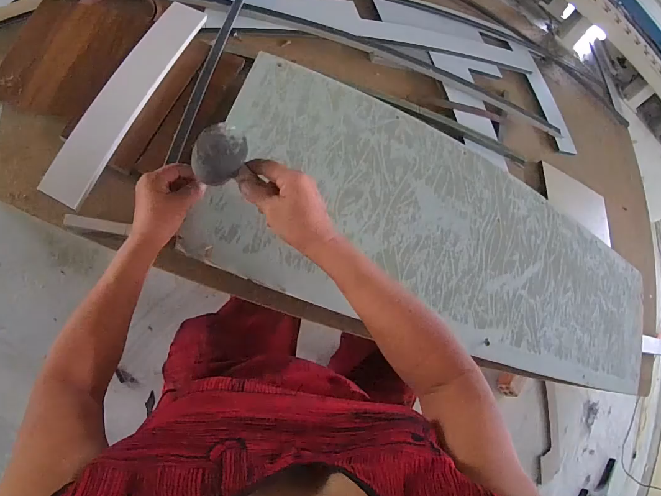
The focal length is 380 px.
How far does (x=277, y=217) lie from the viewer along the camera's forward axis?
38.0 centimetres

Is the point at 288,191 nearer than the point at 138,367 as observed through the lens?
Yes

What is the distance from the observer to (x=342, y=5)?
71.4 centimetres

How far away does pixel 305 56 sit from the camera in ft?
2.17

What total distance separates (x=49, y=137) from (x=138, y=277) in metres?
0.30

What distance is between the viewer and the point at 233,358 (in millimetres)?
487

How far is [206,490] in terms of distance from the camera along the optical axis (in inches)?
7.54

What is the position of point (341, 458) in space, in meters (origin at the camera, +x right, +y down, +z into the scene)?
(0.014, 0.147, 0.240)

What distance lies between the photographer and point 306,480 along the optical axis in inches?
8.81

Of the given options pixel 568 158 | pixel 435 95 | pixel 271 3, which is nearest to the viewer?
pixel 271 3

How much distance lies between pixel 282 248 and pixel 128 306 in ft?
0.67

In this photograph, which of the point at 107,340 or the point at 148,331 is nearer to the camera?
the point at 107,340

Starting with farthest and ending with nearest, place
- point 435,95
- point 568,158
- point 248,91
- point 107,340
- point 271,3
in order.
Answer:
point 568,158 > point 435,95 > point 271,3 > point 248,91 > point 107,340

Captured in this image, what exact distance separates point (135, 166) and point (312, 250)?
0.30 meters

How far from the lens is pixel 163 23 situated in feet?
1.70

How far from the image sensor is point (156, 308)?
1.00m

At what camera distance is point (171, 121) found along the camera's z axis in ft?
1.68

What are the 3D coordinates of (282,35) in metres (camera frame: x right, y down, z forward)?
(-0.080, -0.414, 0.662)

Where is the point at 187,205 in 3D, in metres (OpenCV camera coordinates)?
(-0.172, -0.051, 0.437)

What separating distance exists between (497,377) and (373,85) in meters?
1.18

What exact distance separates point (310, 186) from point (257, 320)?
0.26 metres

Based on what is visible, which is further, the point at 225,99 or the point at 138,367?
the point at 138,367

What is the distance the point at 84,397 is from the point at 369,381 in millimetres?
505
